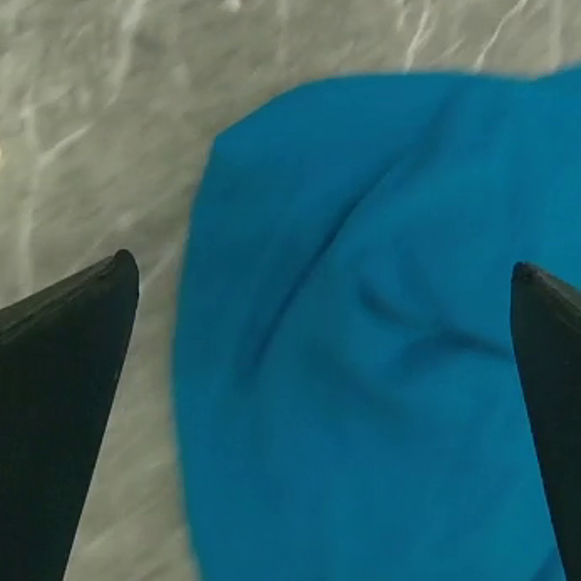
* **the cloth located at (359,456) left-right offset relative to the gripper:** Right: 1.2 centimeters.
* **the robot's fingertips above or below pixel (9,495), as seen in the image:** Above.
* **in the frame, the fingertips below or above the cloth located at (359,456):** Above.
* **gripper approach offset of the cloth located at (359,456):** 3.3 centimeters.
